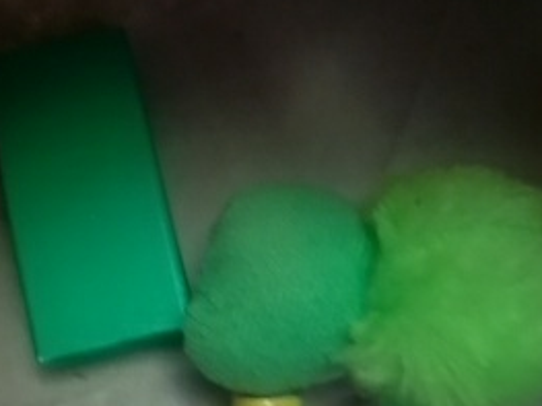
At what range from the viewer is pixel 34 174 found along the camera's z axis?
131mm

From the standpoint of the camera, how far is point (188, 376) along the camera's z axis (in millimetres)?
132

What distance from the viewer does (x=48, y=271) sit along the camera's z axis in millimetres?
126

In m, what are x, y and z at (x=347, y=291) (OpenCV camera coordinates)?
(0.012, 0.014, 0.109)

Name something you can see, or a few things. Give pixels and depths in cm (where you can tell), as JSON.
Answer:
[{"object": "plush toy", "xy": [396, 301]}, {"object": "green block", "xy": [83, 198], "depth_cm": 13.0}]

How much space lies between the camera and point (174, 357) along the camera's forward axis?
133 mm

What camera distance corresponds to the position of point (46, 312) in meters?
0.124

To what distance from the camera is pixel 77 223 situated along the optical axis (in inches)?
5.08

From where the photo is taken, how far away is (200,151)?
141 mm

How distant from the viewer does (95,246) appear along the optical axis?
12.8 cm

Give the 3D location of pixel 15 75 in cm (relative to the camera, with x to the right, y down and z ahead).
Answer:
(-5.0, -2.5, 13.7)
